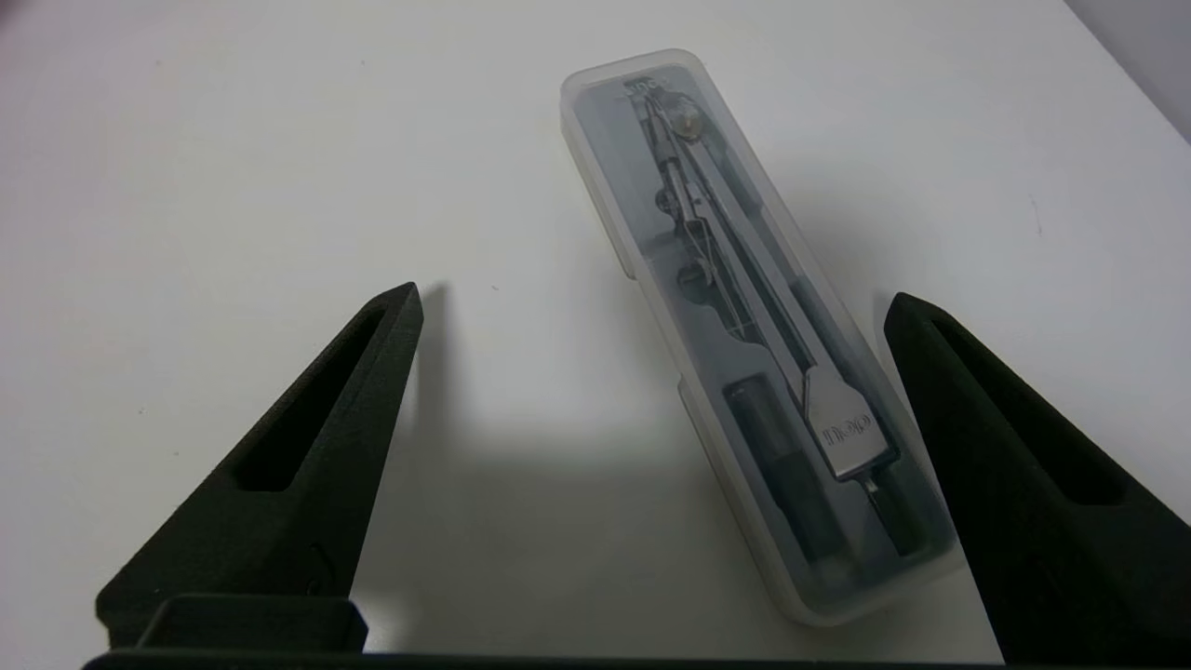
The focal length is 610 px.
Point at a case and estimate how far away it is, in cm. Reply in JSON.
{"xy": [808, 434], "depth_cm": 12.5}
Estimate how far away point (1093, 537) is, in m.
0.067
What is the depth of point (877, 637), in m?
0.120
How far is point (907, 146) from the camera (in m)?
0.171
